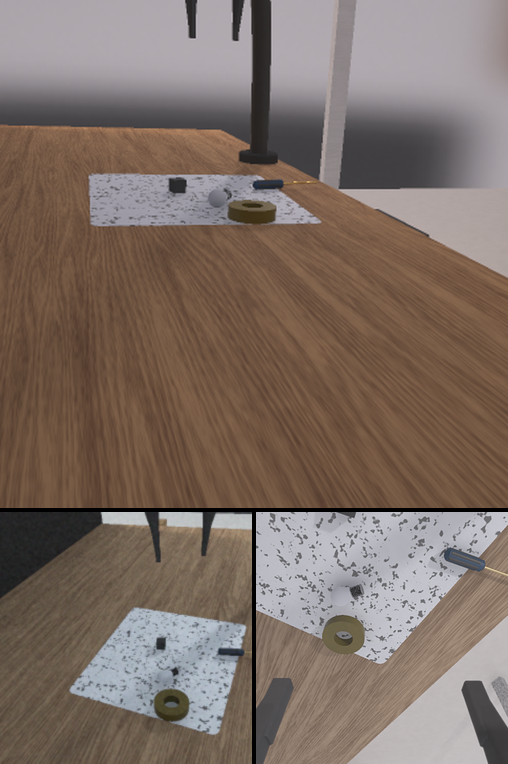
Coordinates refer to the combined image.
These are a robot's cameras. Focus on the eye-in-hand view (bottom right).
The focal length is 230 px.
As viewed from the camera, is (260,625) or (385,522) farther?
(260,625)

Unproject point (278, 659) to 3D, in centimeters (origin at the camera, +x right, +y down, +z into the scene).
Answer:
(-20.0, 4.2, 45.0)

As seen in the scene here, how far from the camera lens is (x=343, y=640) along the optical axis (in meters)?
0.416

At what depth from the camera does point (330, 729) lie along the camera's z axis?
60.8cm

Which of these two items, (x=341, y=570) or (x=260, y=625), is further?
(x=260, y=625)

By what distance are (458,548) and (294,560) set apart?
231mm

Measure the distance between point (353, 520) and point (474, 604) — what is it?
0.737 ft

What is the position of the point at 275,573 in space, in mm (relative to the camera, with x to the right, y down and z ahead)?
(-156, -95, 340)

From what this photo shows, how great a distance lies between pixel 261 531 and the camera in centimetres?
30.4

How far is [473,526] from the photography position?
0.996 ft

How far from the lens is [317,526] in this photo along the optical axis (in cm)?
30.1

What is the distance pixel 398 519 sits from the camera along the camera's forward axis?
298mm

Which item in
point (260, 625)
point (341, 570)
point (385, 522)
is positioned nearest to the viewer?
point (385, 522)

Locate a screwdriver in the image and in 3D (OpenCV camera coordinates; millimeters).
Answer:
(471, 562), at (122, -103, 317)

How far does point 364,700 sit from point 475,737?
238.9cm

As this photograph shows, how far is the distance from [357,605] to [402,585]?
3.15 inches

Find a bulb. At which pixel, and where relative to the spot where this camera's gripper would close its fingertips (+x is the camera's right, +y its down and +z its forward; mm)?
[346, 594], offset (-50, -86, 222)

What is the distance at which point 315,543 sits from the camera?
31.5 centimetres

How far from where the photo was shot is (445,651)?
1.451ft
